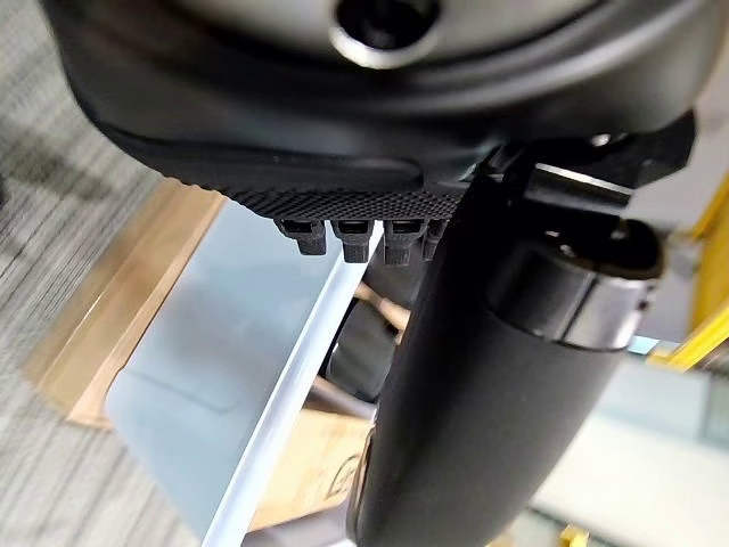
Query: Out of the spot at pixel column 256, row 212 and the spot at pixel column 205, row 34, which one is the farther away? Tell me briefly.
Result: The spot at pixel column 256, row 212.
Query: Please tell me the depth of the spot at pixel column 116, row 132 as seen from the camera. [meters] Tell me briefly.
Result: The camera is 0.053 metres from the spot at pixel column 116, row 132.
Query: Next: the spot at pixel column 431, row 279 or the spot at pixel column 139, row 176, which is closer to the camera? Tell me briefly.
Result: The spot at pixel column 431, row 279 is closer.
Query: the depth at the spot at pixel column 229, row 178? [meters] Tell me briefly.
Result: Around 0.061 metres.
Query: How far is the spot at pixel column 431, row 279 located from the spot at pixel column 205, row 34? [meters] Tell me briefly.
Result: Looks like 0.049 metres.
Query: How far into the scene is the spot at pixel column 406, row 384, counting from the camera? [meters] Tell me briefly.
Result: About 0.073 metres from the camera.
